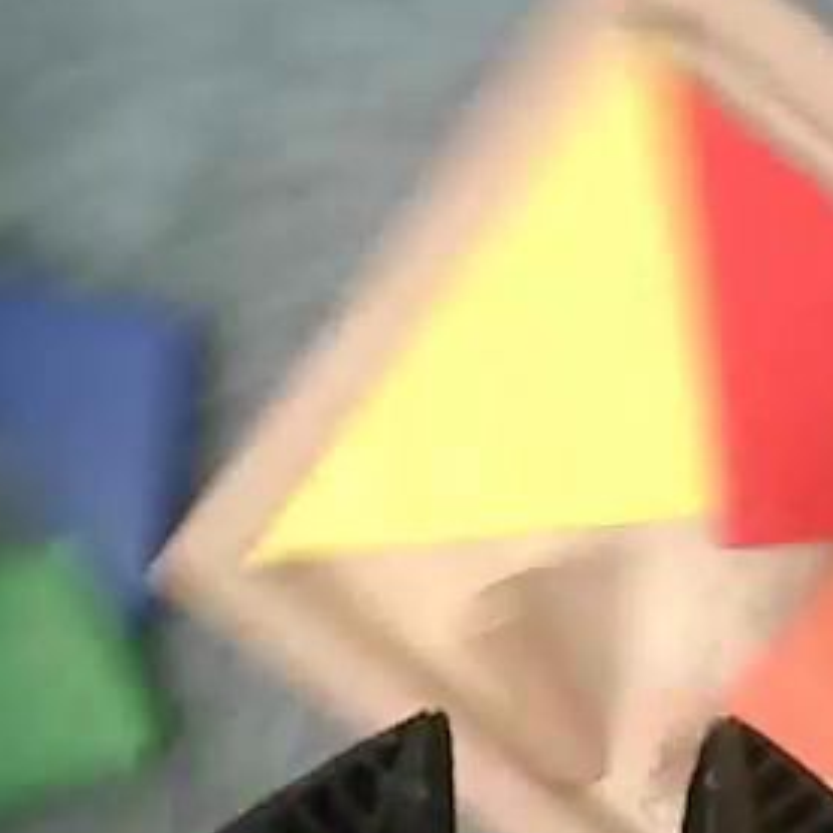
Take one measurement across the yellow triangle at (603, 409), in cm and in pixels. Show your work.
Physical span ≈ 4.9 cm
Endpoints: (437, 296), (711, 483)
Apparent span = √((711 - 437)² + (483 - 296)²) = 332 px
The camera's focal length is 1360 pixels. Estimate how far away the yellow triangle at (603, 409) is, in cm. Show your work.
Distance = focal length · physical span / apparent span = 1360 · 4.9 / 332 = 20.1 cm
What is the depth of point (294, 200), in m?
0.20
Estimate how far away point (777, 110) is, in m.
0.20
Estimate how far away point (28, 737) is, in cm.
20.7
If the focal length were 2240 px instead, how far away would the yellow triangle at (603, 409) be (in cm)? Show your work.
Distance = focal length · physical span / apparent span = 2240 · 4.9 / 332 = 33.1 cm
